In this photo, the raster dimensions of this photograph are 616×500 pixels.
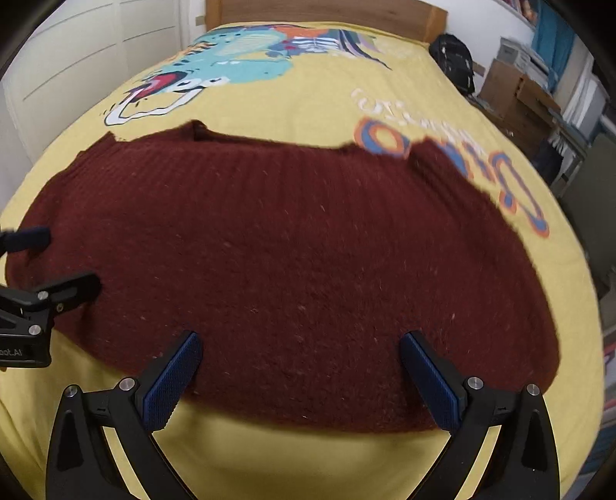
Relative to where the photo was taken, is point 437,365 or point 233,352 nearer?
point 437,365

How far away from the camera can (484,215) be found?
5.86 inches

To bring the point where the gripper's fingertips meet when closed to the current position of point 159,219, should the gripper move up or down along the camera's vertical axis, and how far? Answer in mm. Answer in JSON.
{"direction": "up", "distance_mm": 66}

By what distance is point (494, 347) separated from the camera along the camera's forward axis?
0.375 feet

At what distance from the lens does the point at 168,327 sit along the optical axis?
0.364 ft

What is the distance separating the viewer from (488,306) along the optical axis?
127 millimetres

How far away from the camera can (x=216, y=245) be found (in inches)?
5.23

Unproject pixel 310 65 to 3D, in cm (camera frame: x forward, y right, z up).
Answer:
(45.6, 1.9, 50.5)

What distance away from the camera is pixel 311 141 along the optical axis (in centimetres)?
23.4

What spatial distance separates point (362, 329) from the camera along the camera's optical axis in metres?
0.116

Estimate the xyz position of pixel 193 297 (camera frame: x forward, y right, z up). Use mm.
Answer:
(119, -60, -19)

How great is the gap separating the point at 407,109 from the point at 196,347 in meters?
0.474

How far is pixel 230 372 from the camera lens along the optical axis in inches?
4.10

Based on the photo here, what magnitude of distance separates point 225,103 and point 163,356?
0.356 meters

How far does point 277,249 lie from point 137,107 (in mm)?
482

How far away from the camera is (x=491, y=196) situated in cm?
22.2

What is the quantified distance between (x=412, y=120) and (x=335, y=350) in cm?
37.5

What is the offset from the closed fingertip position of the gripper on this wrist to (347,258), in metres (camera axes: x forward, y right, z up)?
(0.003, 0.024, 0.039)

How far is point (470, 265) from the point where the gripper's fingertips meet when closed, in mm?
124

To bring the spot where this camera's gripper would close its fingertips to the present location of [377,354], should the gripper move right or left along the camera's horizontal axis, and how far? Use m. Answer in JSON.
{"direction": "right", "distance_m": 0.037}

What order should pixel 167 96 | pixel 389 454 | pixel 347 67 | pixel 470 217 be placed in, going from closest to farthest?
pixel 389 454 → pixel 470 217 → pixel 167 96 → pixel 347 67

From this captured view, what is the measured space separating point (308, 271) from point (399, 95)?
498mm

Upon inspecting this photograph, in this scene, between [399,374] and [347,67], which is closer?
[399,374]

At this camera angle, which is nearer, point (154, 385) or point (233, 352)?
point (154, 385)

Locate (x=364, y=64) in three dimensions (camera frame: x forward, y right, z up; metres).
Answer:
(0.540, 0.193, 0.628)

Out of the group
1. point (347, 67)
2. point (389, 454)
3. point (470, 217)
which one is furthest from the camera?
point (347, 67)
